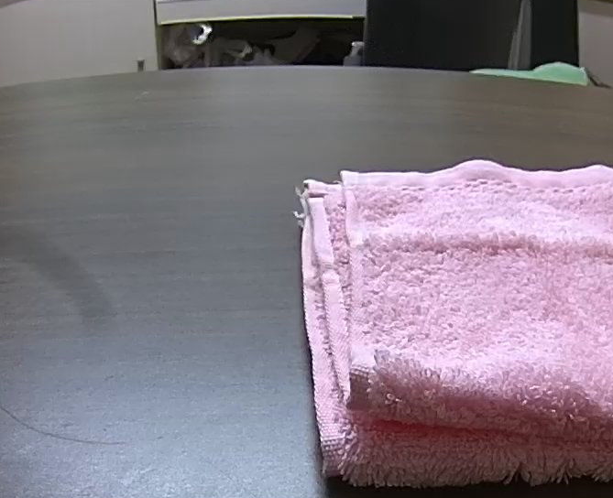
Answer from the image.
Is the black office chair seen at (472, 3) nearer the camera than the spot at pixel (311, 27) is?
Yes.

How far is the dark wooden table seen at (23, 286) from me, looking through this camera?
Approx. 259 mm.

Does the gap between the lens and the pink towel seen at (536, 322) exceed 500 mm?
No.

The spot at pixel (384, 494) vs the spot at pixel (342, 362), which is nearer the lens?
The spot at pixel (384, 494).

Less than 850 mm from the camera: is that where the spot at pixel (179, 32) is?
No.

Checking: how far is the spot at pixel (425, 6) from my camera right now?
Approx. 1319 mm.

